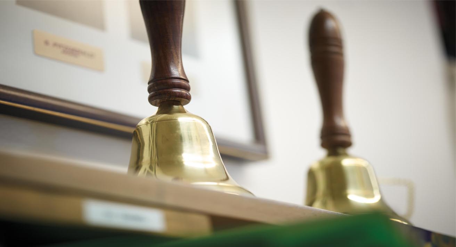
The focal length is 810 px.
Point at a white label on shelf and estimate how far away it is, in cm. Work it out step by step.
Pixel: (122, 216)
Endpoints: (82, 210), (165, 223)
Size in the image = √((165 − 82)² + (223 − 210)²) = 84 px
Physical size ≈ 5.9 cm
Distance = focal length × physical size / size in the image = 810 × 5.9 / 84 = 56.9 cm
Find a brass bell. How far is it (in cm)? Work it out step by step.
Pixel: (338, 166)
Endpoints: (318, 13), (351, 213)
Size in the image = √((351 − 318)² + (213 − 13)²) = 203 px
Physical size ≈ 23.0 cm
Distance = focal length × physical size / size in the image = 810 × 23.0 / 203 = 91.8 cm
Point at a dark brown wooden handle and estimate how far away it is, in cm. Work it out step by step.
Pixel: (329, 78)
Endpoints: (322, 10), (336, 146)
Size in the image = √((336 − 322)² + (146 − 10)²) = 137 px
Physical size ≈ 16.1 cm
Distance = focal length × physical size / size in the image = 810 × 16.1 / 137 = 95.2 cm
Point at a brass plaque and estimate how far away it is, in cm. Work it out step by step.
Pixel: (68, 51)
Endpoints: (33, 39), (103, 61)
Size in the image = √((103 − 33)² + (61 − 39)²) = 73 px
Physical size ≈ 7.8 cm
Distance = focal length × physical size / size in the image = 810 × 7.8 / 73 = 86.5 cm
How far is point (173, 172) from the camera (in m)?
0.683
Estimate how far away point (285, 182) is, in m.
1.102
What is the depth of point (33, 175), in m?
0.537
